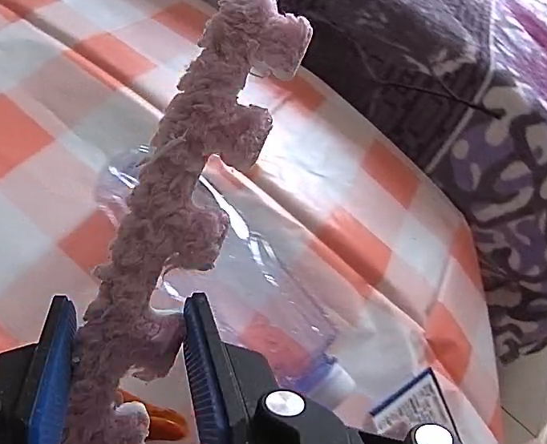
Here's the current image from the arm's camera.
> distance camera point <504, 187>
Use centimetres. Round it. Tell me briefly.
Along the camera's viewing axis, point <504, 187> is 46cm out.
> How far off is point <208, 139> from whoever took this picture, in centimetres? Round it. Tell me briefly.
From where the picture was taken, point <208, 139> is about 11cm away.
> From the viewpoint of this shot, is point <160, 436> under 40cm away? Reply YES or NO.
YES
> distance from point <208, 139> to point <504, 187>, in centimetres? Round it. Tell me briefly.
Measured point to point, point <208, 139> and point <504, 187> are 43cm apart.
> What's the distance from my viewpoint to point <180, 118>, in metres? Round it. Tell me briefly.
Seen from the camera, point <180, 118> lies at a depth of 0.11m.
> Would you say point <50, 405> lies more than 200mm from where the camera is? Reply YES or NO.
NO
